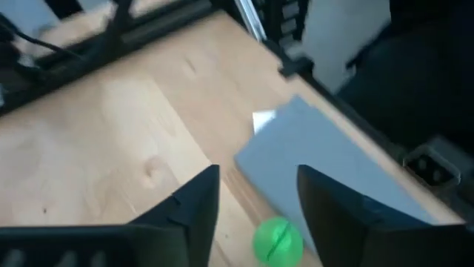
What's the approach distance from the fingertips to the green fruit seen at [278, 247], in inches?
approx. 2.4 inches
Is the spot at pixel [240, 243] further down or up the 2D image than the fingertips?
down
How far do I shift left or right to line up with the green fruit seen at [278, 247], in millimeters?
24 millimeters right
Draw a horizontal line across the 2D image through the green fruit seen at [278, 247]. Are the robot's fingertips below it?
no
